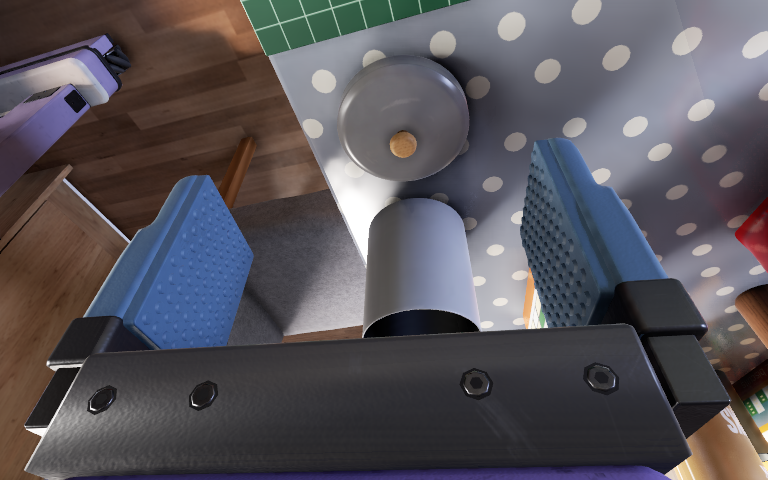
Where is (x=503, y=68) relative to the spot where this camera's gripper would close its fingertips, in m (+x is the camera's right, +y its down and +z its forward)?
(0.096, -0.122, 0.186)

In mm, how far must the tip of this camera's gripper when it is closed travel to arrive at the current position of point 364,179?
272

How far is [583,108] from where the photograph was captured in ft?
1.116

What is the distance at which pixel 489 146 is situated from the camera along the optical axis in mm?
369

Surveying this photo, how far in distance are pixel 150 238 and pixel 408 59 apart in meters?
0.254

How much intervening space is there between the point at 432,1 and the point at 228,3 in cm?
88.9

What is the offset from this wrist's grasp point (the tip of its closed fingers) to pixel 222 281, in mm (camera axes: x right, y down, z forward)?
(-46, 24, -7)

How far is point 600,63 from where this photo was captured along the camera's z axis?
0.313 metres

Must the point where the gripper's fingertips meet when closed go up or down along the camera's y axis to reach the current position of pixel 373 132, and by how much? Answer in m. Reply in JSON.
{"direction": "up", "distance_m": 0.077}

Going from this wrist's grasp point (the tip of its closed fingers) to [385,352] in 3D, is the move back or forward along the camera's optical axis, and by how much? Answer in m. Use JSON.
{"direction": "back", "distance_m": 0.065}

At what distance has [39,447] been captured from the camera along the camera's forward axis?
0.207 ft

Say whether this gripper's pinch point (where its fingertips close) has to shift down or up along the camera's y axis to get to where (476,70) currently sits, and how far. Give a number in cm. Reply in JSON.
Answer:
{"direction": "up", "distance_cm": 12.1}

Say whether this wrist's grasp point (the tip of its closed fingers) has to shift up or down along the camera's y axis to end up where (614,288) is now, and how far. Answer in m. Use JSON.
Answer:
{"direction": "down", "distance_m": 0.020}

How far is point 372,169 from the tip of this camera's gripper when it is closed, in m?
0.238

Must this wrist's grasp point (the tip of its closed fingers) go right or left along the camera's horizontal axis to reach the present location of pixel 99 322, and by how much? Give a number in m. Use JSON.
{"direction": "left", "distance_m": 0.057}

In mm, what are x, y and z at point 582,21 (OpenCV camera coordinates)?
(142, -156, 291)

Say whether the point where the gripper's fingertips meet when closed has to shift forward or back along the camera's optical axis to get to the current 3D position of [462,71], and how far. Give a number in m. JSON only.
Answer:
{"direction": "forward", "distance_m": 0.188}

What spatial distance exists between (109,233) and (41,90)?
2.293ft

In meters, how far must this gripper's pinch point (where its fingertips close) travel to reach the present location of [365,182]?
0.275

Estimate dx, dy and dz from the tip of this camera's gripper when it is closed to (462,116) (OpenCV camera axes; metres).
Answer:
(0.066, -0.088, 0.194)
